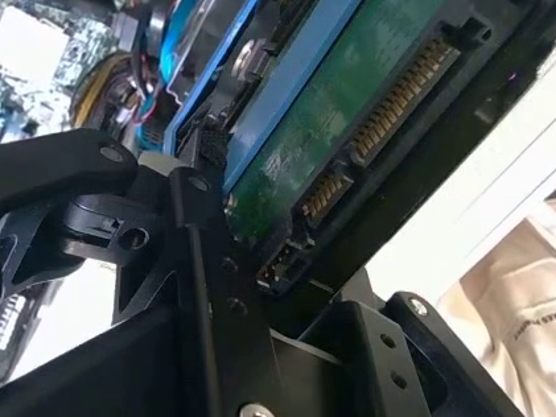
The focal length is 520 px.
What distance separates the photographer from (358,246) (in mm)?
106

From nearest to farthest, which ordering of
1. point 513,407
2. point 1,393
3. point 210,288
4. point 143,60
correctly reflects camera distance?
point 1,393 → point 210,288 → point 513,407 → point 143,60

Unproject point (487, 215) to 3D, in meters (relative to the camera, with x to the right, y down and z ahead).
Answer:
(0.193, 0.006, 0.505)

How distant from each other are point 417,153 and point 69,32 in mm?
320

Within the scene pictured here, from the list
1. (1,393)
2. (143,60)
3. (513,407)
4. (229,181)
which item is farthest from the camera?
(143,60)

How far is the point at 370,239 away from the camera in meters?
0.105

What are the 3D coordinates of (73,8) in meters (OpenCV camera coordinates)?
(-0.078, -0.076, 0.190)

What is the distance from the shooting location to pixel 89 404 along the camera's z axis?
62mm

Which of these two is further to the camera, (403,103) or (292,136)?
(292,136)

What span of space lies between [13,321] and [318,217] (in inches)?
14.52

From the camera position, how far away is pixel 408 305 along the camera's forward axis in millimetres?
119

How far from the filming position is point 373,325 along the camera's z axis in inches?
3.90

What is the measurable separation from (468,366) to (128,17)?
0.156 metres

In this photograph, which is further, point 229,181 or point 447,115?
point 229,181

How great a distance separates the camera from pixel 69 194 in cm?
9.0

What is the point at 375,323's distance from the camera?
100 mm

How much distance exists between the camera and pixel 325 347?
10.6 centimetres

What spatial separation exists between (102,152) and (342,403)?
0.211ft

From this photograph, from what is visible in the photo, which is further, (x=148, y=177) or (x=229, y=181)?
(x=229, y=181)

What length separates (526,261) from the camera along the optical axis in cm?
67.5

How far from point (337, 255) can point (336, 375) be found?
0.083 feet

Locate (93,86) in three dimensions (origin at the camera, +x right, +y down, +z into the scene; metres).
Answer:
(-0.111, -0.073, 0.302)

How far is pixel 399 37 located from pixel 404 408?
6.4 centimetres
